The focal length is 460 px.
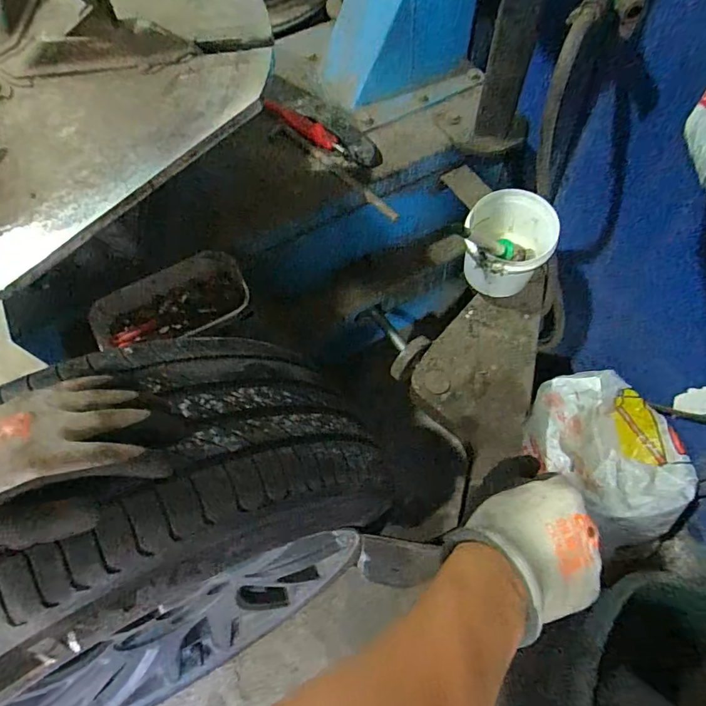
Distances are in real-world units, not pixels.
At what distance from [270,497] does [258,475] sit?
0.02 metres

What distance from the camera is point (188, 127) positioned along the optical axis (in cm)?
45.3

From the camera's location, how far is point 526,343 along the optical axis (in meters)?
0.75

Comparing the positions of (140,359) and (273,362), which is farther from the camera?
(273,362)

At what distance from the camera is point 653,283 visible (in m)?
0.77

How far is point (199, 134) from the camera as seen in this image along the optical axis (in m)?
0.44

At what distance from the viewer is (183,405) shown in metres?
0.41

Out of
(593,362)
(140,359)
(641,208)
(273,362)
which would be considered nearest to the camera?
(140,359)

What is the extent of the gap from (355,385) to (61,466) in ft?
2.51

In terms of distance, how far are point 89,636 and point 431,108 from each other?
2.499ft

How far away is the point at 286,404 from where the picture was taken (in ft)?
1.57

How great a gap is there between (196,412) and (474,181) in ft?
1.79

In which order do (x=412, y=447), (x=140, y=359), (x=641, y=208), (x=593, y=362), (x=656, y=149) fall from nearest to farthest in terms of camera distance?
(x=140, y=359) < (x=656, y=149) < (x=641, y=208) < (x=593, y=362) < (x=412, y=447)

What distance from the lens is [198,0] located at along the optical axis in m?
0.55

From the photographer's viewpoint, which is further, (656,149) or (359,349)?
(359,349)

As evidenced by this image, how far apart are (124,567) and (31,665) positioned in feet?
0.29

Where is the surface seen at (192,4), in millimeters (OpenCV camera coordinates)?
(-190, -413, 544)

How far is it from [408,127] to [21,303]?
0.58m

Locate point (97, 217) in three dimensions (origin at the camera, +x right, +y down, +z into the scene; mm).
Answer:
(-227, -120, 408)

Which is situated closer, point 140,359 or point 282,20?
point 140,359

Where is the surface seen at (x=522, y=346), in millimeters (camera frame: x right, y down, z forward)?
(276, -11, 747)

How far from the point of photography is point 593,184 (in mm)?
731

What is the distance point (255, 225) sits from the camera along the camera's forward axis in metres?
0.66
